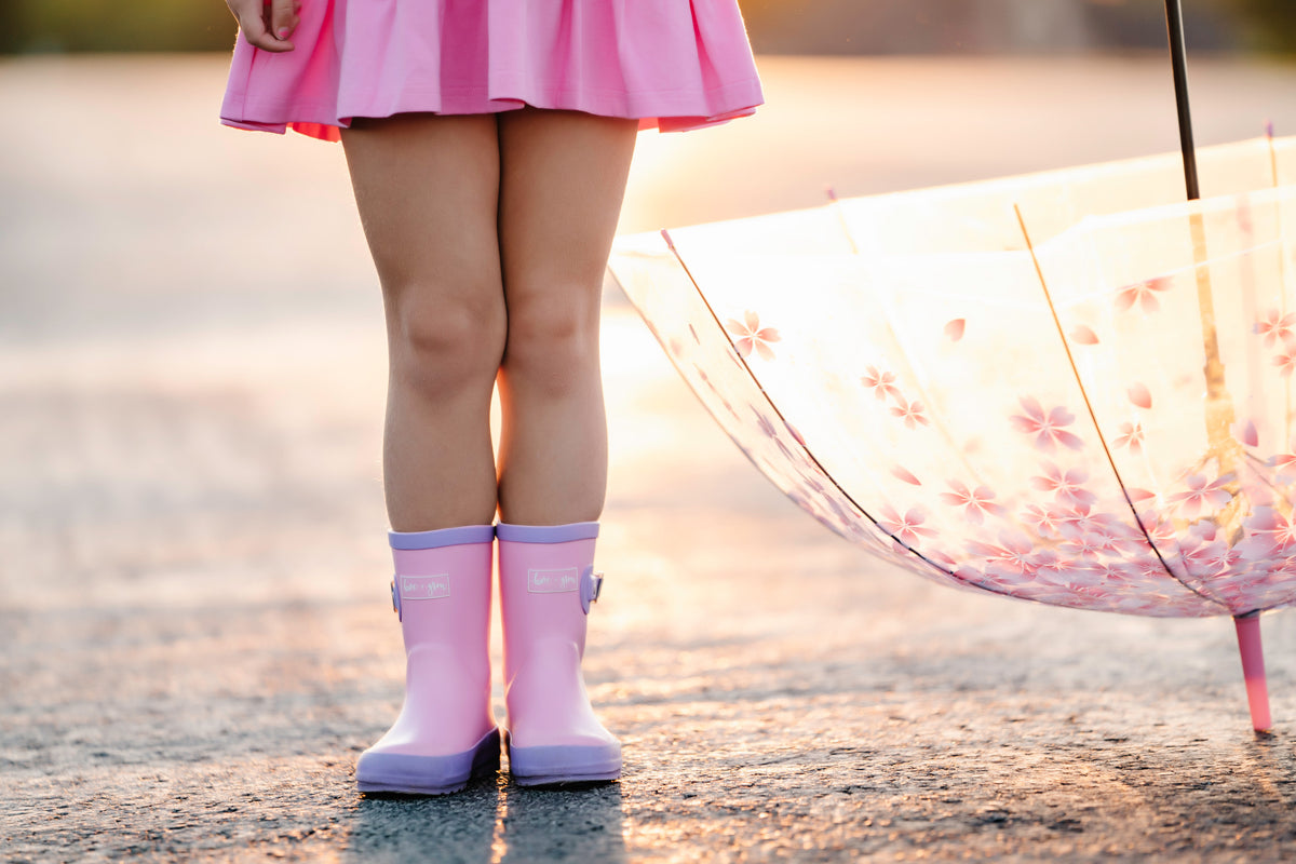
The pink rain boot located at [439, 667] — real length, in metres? In the real world, the longest dimension of the pink rain boot located at [439, 667] is about 0.209 metres.
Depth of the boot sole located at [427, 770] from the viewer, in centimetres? The estimated depth of the boot sole located at [427, 770] from the camera is 162.6 centimetres.
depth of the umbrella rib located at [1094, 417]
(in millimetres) The distance from the camera to the umbrella rib located at [1094, 417] is 1552 millimetres.
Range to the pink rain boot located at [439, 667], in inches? The pink rain boot located at [439, 667] appears at a camera distance of 65.9 inches.
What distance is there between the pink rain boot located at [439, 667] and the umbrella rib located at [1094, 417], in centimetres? The distance of the pink rain boot located at [439, 667] from the umbrella rib located at [1094, 417] is about 54.3 centimetres.
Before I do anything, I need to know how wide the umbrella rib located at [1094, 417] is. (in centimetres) The umbrella rib located at [1094, 417] is approximately 0.4 centimetres in width.
